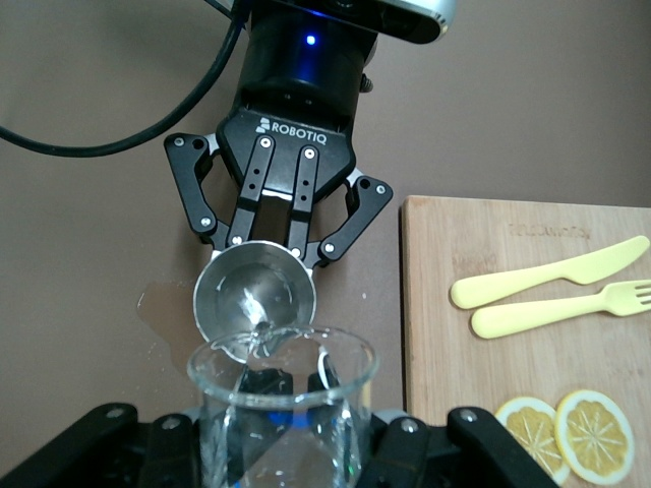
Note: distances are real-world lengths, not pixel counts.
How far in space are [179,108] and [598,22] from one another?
44.4 cm

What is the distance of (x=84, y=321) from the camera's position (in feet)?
0.959

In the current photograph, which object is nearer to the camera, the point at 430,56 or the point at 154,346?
the point at 154,346

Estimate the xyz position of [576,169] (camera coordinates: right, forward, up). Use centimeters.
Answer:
(22.6, 35.6, 7.0)

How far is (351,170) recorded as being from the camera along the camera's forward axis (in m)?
0.215

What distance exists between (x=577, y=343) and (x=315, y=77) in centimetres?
26.5

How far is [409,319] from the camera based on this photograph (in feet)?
0.954

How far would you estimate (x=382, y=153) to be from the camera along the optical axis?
349 mm

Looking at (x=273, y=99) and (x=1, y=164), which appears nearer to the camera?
(x=273, y=99)

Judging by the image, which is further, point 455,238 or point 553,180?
point 553,180

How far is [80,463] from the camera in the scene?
0.087 metres

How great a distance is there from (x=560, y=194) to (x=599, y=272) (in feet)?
0.262

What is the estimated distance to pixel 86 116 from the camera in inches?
13.51

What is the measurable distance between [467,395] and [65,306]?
0.303 metres

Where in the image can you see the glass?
(280, 407)

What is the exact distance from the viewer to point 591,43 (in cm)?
40.3

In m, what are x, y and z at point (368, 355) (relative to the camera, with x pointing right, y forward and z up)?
(0.023, 0.224, -0.063)

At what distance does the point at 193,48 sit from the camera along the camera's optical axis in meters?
0.371
